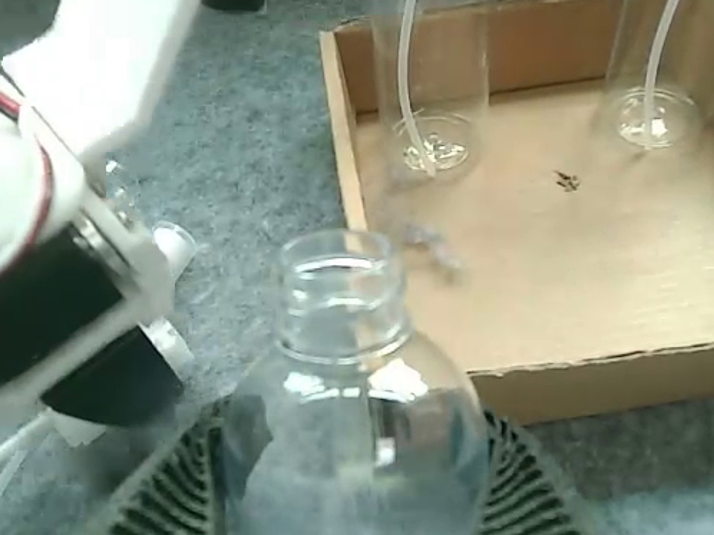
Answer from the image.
farther target (the point at (40, 68), the point at (631, 291)) - The point at (631, 291).
the point at (491, 466) observed depth - 10.4 cm.
the point at (10, 40) distance from lens - 34.2 cm.
